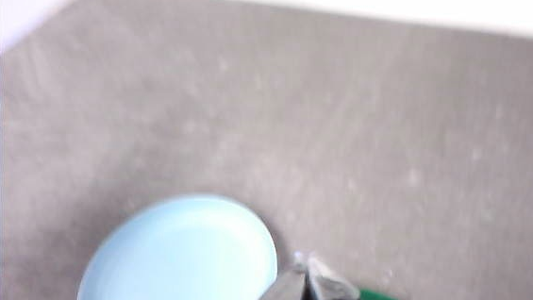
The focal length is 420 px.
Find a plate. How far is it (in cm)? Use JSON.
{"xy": [181, 271], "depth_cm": 45.3}
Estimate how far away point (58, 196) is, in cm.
54.3
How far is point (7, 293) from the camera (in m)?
0.462
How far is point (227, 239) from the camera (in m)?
0.473
